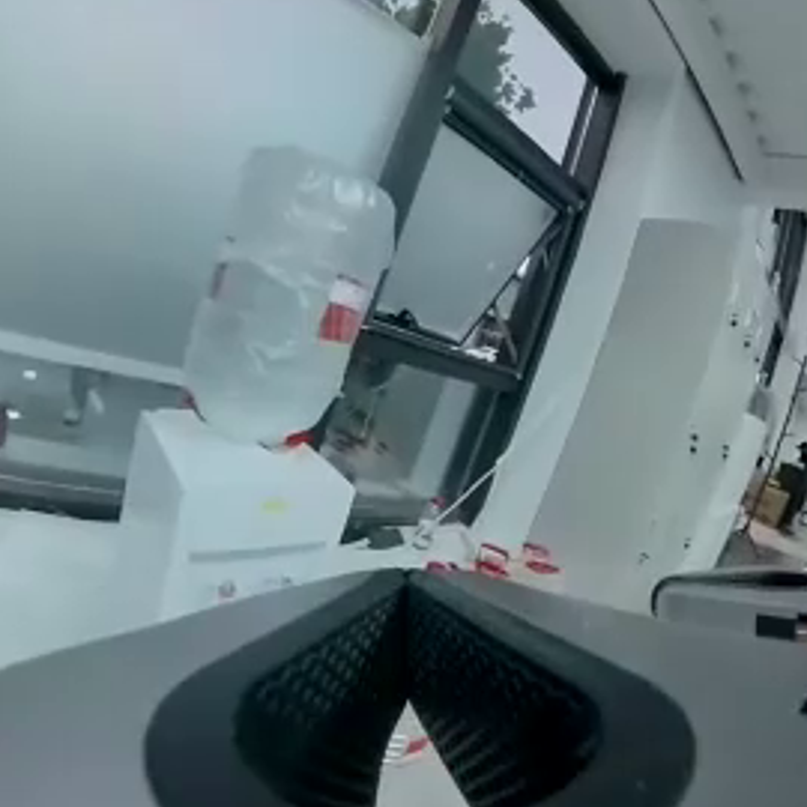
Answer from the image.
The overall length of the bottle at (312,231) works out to 17 in.
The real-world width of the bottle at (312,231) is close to 9 in.
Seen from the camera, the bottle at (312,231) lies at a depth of 25 in.
